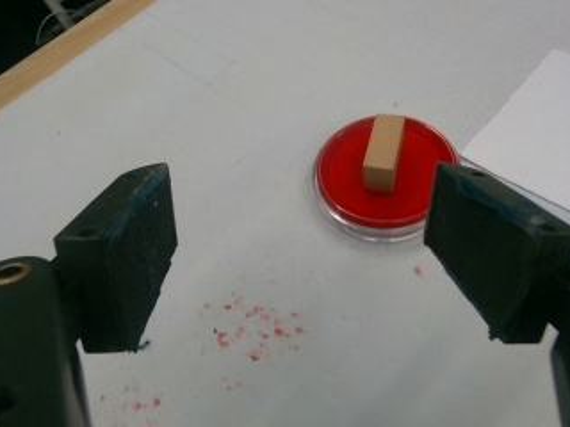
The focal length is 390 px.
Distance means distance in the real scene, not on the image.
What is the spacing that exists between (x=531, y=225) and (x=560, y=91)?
21.0cm

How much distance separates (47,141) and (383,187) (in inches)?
10.57

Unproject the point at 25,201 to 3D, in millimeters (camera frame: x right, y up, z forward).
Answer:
(-189, 8, 276)

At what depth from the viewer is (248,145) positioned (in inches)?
10.25

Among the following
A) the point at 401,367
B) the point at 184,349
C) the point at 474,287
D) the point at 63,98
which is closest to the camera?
the point at 474,287

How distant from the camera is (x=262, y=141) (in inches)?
10.23

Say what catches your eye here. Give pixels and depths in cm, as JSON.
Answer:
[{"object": "small wooden block stamp", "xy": [385, 153], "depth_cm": 19.0}]

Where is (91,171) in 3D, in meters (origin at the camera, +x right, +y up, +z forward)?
(-0.141, 0.031, 0.278)

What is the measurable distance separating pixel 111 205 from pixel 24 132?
0.305 meters

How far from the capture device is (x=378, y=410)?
166 millimetres

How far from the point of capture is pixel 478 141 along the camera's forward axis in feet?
0.741

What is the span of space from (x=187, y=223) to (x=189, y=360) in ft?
0.269

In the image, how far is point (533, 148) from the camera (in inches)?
8.52

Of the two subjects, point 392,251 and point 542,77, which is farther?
point 542,77

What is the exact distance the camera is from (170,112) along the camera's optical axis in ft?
0.963

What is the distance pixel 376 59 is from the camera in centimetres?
27.8

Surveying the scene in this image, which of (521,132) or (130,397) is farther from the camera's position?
(521,132)

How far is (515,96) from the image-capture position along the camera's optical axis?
0.776 feet
